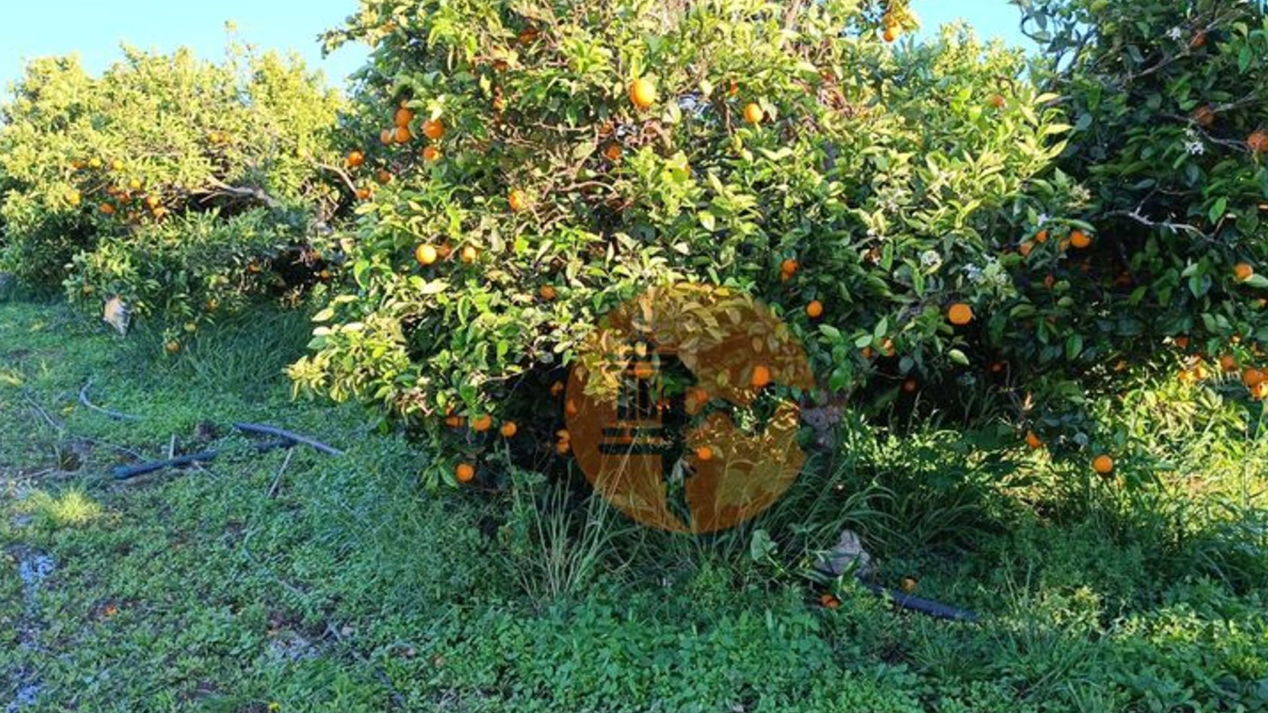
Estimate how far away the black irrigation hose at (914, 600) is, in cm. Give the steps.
Opposite edges: (870, 590), (978, 620)
True size: about 37.4 cm
Size in the image = sqrt((978 - 870)^2 + (620 - 590)^2) = 112 px
Focal length: about 900 px
Depth = focal length * true size / size in the image = 900 * 37.4 / 112 = 300.5 cm
